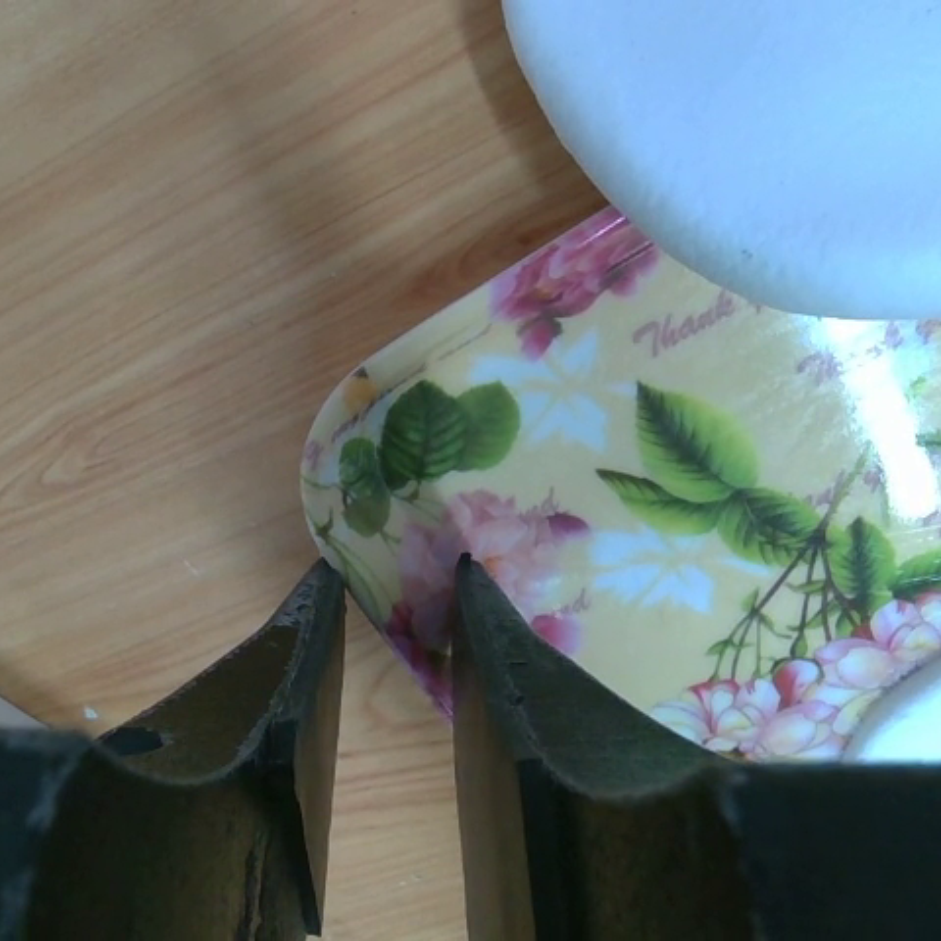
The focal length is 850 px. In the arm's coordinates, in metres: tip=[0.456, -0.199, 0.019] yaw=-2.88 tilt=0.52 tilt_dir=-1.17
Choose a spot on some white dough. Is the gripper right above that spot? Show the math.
White dough: at (891, 157)
Where the gripper would land: (399, 578)
Error right in the picture ≈ 0.056 m
Error up in the picture ≈ 0.071 m
Picture right, in the arm's axes = (cos(yaw), sin(yaw)) = (cos(-2.88), sin(-2.88)) = (-0.966, -0.259)
Picture up, in the arm's axes = (-sin(yaw), cos(yaw)) = (0.259, -0.966)
Move = error right * picture right + error up * picture up = 0.056 * (-0.966, -0.259) + 0.071 * (0.259, -0.966) = (-0.036, -0.083) m
Target = tip + move = (0.456, -0.199) + (-0.036, -0.083) = (0.420, -0.282) m
Length of the move = sqrt((-0.036)^2 + (-0.083)^2) = 0.090 m
Lined up (within 0.02 m)? 0.090 >= 0.02, so no
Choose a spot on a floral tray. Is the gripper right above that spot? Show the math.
Floral tray: at (753, 491)
Where the gripper would land: (399, 578)
Error right in the picture ≈ 0.059 m
Error up in the picture ≈ 0.019 m
Picture right, in the arm's axes = (cos(yaw), sin(yaw)) = (cos(-2.88), sin(-2.88)) = (-0.966, -0.259)
Picture up, in the arm's axes = (-sin(yaw), cos(yaw)) = (0.259, -0.966)
Move = error right * picture right + error up * picture up = 0.059 * (-0.966, -0.259) + 0.019 * (0.259, -0.966) = (-0.052, -0.034) m
Target = tip + move = (0.456, -0.199) + (-0.052, -0.034) = (0.404, -0.233) m
Length of the move = sqrt((-0.052)^2 + (-0.034)^2) = 0.062 m
Lined up (within 0.02 m)? 0.062 >= 0.02, so no
